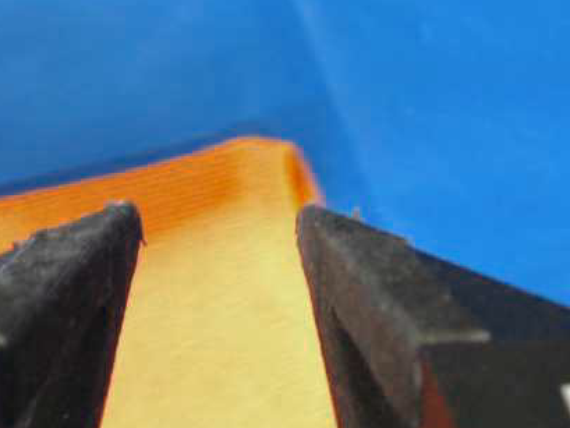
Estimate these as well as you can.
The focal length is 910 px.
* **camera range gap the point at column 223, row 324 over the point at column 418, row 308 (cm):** 19.6
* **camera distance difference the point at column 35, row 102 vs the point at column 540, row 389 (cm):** 22.0
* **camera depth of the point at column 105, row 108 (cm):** 30.3
